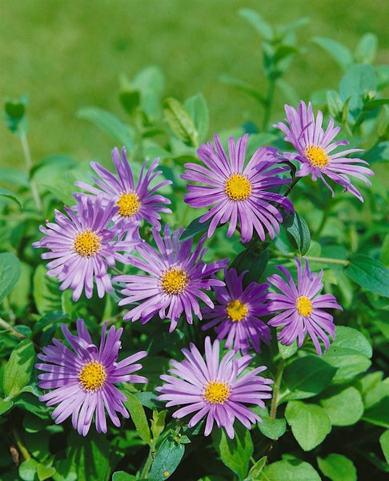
camera range to the green leaf seen at (108, 125) (centimeters) = 52.1
the purple aster flower seen at (86, 377) depth value (centimeters) = 36.5
the green stem seen at (29, 169) camera depth (centimeters) = 51.7
point (250, 187) observed depth (centimeters) = 35.8
more remote of point (378, 156) and point (93, 224) = point (378, 156)
point (202, 269) z-depth (centimeters) = 36.3
the purple aster flower seen at (86, 377) → point (93, 224) length (centimeters) = 5.9
